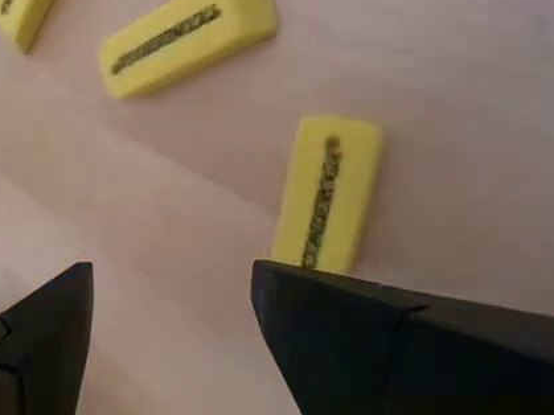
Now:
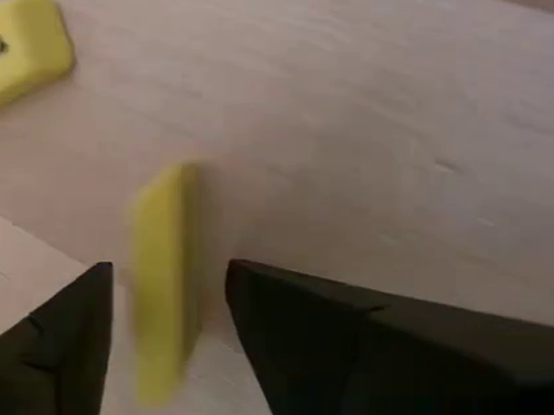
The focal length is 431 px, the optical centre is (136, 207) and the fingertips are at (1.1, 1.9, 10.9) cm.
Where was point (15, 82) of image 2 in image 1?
[226, 43]
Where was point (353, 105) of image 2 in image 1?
out of view
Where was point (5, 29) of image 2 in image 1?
out of view
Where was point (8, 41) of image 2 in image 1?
[222, 7]
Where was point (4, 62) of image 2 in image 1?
[217, 26]
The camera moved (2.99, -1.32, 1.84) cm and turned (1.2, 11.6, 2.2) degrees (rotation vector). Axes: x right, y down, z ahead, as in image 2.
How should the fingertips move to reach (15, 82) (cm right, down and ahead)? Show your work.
Match in image 1: (226, 43)
Lens distortion: small
Without the rotation = (226, 43) rotated by (-1.2, -11.6, -2.2) degrees = (131, 55)
Shift in x = 131 − 15 = 116 px
Pixels from centre = 131 − 136 = -5 px
Depth = (focal length × move right − pixels from centre × move ahead) ÷ shift = (431 × 2.99 − (-5) × 1.84) ÷ 116 = (1288.69 − (-9.2)) ÷ 116 = 1297.89 ÷ 116 = 11.2 cm
Right of the camera = (x − centre x) × depth ÷ focal length = (15 − 136) × 11.2 ÷ 431 = -3.1 cm
Down from the camera = (y − centre y) × depth ÷ focal length = (82 − 207) × 11.2 ÷ 431 = -3.2 cm
Offset = (right, down, depth) − fingertips = (-3.1, -3.2, 11.2) − (1.1, 1.9, 10.9) = (-4.2, -5.1, 0.3) cm
Between the fingers? no
